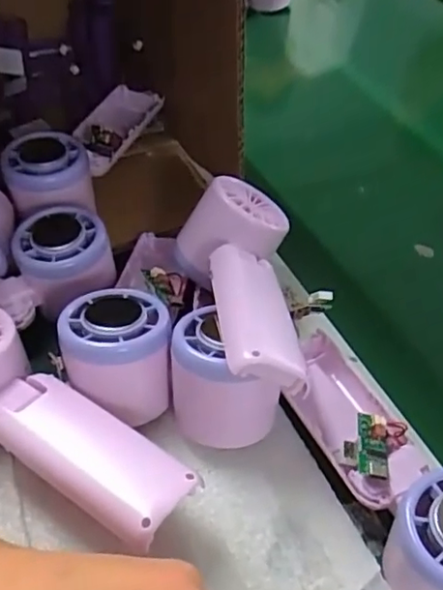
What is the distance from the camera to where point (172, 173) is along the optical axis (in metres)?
0.51

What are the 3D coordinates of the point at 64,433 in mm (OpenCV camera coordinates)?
(-72, 64, 271)

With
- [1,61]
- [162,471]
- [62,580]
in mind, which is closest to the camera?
[62,580]

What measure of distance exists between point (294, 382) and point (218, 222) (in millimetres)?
123

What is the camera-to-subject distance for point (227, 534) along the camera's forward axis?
278 mm

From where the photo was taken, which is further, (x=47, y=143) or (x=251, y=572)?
(x=47, y=143)

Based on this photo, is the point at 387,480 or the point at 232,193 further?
the point at 232,193

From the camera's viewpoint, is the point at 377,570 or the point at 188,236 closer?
the point at 377,570

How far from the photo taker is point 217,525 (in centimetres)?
28.2

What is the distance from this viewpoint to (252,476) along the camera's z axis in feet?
0.98

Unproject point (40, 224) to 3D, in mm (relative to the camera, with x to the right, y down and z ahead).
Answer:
(-110, -42, 376)

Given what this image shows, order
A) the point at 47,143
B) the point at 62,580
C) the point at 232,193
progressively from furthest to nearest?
1. the point at 47,143
2. the point at 232,193
3. the point at 62,580

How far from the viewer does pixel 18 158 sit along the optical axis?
40.6 centimetres

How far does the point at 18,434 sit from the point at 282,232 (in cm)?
19.1

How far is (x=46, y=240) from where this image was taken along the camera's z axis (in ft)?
1.19

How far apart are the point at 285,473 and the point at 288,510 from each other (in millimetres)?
20

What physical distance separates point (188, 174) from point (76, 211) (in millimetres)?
152

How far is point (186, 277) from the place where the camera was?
0.38m

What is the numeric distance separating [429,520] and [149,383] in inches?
5.78

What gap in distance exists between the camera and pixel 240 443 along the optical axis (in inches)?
11.77

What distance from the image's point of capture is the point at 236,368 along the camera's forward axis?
26.3 cm

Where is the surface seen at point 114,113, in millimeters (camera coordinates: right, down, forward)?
(-87, -146, 515)

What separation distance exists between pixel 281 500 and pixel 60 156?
0.863ft
